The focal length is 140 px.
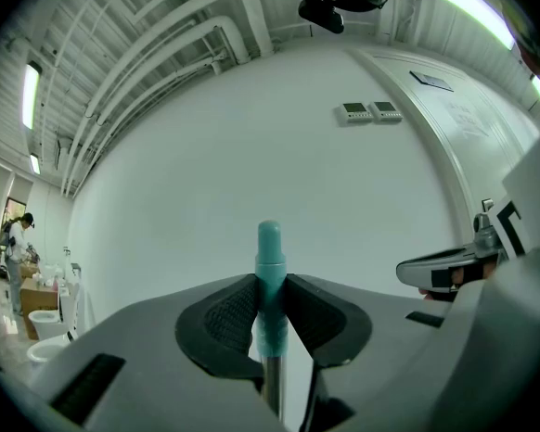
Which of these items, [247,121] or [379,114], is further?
[247,121]

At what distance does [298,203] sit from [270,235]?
0.240 metres

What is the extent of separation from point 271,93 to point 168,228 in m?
0.664

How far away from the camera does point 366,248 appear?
0.850 ft

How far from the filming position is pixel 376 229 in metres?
0.263

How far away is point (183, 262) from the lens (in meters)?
0.368

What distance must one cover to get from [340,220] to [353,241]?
0.053 meters

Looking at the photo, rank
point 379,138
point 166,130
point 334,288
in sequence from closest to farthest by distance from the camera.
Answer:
point 334,288, point 379,138, point 166,130

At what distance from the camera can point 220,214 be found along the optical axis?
0.373 meters

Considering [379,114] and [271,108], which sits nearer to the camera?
[379,114]

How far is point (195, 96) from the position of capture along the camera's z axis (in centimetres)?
66.9

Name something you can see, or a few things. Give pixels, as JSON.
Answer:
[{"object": "person", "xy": [15, 249]}, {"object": "metal shaft", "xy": [272, 383]}]

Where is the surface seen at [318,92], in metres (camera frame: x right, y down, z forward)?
(0.186, -0.469, 0.404)

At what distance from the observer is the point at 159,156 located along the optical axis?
1.871 feet

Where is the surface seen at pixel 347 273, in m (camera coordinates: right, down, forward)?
(0.159, 0.121, 0.258)

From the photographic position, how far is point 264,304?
95 mm

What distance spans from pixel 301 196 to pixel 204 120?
23.23 inches

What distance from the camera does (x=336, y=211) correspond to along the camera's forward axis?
295 mm
